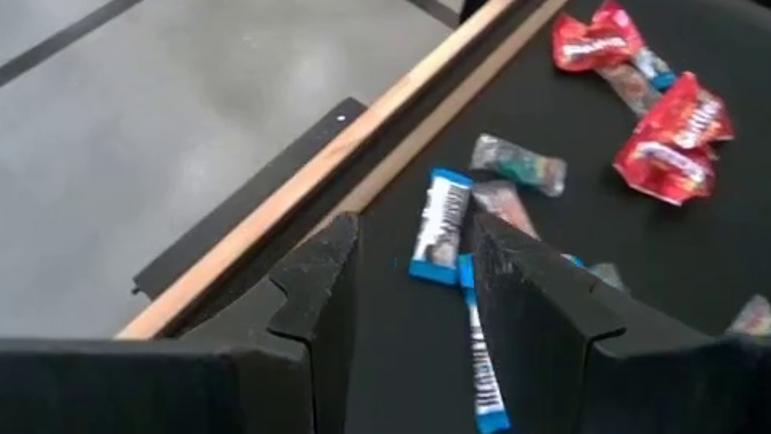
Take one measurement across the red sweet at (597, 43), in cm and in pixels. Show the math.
Real size ≈ 6.9 cm
Edge pixels: (553, 43), (628, 43)
Size in pixels = 628 - 553 = 75 px
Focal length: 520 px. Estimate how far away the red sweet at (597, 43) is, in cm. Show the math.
Distance from the camera = focal length · real size / size in pixels = 520 · 6.9 / 75 = 47.8 cm
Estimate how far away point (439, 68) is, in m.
0.481
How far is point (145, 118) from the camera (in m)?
1.509
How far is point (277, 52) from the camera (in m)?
1.662
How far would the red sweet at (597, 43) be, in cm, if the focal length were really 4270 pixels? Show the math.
Distance from the camera = focal length · real size / size in pixels = 4270 · 6.9 / 75 = 392.8 cm
